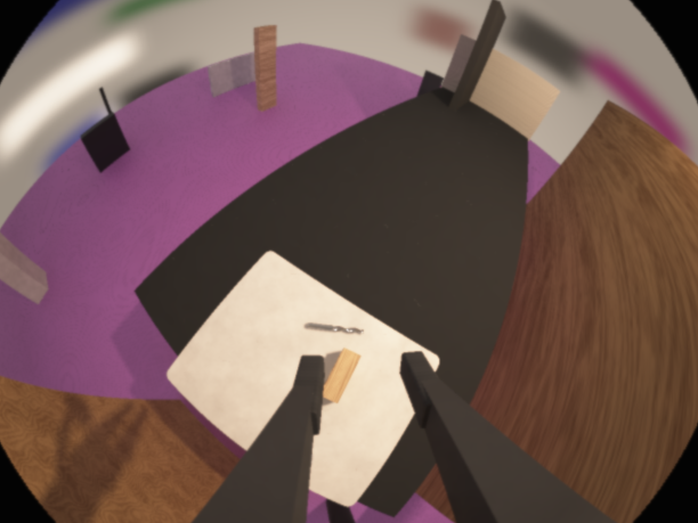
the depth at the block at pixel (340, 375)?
about 12.4 in
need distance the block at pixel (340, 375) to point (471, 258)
about 15.1 in
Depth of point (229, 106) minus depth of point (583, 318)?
about 57.7 in
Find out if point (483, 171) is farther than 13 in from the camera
yep
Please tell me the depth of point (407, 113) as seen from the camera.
about 32.4 in
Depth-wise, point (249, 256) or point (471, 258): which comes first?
point (249, 256)
